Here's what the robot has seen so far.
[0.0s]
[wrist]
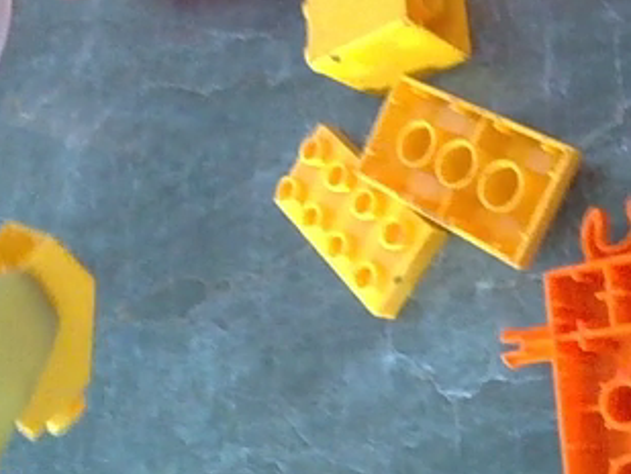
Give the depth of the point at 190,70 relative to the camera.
About 34.7 cm.
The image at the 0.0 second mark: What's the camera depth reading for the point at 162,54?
Depth: 36.6 cm.
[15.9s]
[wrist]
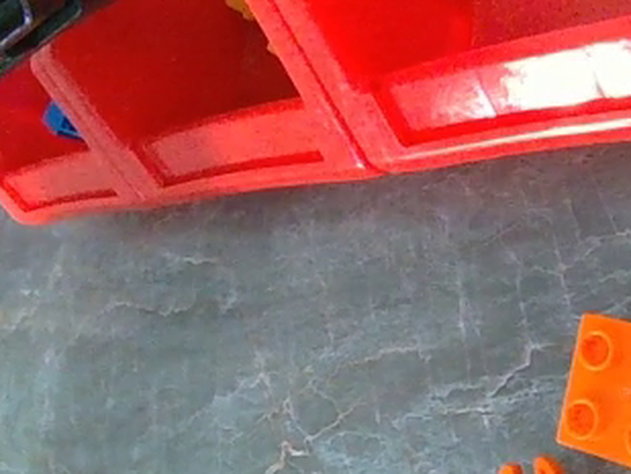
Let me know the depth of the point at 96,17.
It's roughly 30.1 cm from the lens.
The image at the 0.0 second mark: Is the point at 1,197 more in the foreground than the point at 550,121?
No.
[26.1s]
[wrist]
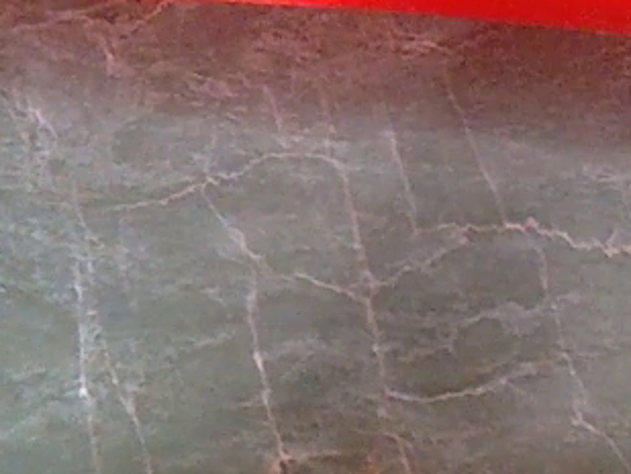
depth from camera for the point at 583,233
9.6 cm.
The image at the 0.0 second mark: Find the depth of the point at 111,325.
Roughly 35.5 cm from the viewpoint.
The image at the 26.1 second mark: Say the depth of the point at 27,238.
The camera is 10.5 cm from the point at 27,238.
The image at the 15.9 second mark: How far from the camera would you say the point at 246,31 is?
34.4 cm.
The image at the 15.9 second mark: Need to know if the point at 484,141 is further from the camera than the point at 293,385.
No.
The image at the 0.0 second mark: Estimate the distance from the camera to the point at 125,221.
Around 36.2 cm.
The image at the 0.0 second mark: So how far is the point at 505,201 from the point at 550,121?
About 3.3 cm, straight-line.
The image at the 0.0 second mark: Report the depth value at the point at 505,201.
I'd say 19.8 cm.
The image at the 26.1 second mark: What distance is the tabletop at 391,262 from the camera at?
Approximately 9.9 cm.
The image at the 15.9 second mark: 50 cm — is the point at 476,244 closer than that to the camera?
Yes.
